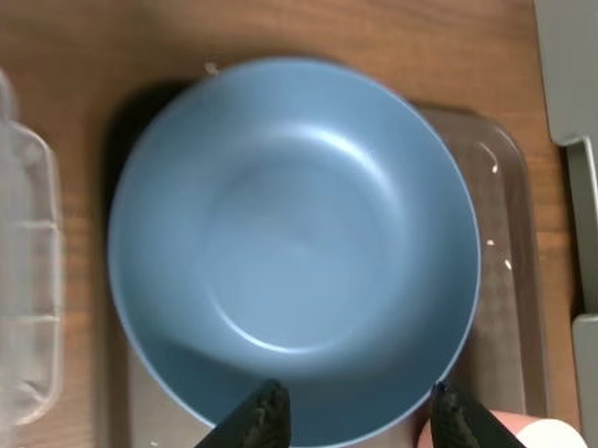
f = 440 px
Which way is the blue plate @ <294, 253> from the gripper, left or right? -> My answer: left.
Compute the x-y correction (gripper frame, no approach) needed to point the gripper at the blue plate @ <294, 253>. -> It's 38 mm left and 52 mm down in the gripper's frame.
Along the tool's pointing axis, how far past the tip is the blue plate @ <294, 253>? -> 172 mm forward.
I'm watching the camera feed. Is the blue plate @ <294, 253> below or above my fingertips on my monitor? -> The blue plate @ <294, 253> appears above the fingertips in the frame.
